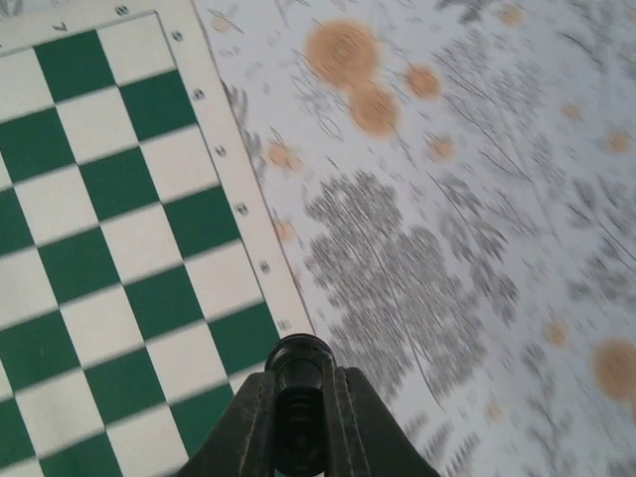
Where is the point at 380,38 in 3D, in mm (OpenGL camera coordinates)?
(40, 129, -278)

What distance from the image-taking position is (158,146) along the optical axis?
24.9 centimetres

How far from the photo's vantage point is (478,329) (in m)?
0.279

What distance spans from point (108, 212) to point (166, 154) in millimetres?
47

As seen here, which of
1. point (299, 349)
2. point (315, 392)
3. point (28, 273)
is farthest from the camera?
point (28, 273)

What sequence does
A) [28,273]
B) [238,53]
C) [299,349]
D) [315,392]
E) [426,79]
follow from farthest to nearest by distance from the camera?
[426,79] → [238,53] → [28,273] → [299,349] → [315,392]

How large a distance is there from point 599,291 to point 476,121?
14.2 cm

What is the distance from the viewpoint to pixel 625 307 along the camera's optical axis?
29.8cm

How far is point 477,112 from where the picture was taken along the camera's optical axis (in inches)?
11.30

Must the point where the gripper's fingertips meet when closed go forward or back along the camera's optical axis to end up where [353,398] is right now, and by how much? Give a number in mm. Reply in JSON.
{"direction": "back", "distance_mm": 22}

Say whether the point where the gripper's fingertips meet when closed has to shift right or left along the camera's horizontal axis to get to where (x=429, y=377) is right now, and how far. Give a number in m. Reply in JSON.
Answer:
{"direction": "right", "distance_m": 0.073}

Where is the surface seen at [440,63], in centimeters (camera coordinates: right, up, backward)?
(8.0, 11.5, -28.4)

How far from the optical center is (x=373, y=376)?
10.43 inches

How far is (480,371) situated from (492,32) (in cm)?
22.5

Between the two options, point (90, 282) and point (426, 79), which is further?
point (426, 79)

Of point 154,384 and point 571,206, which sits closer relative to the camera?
point 154,384

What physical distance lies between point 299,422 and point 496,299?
24.5cm

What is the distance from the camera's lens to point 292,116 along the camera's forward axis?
0.265 meters

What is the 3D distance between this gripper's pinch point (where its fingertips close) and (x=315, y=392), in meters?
0.016

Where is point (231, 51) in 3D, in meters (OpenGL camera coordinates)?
(-0.054, 0.115, -0.261)

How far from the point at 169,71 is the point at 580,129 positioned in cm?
27.5

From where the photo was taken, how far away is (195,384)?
9.65 inches

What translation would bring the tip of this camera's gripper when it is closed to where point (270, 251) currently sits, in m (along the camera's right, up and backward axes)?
(-0.026, 0.027, -0.162)

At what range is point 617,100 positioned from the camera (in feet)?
1.003

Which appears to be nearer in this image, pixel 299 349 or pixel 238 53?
pixel 299 349

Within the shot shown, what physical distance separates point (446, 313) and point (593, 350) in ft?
0.354

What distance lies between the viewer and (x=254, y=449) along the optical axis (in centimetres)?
6.0
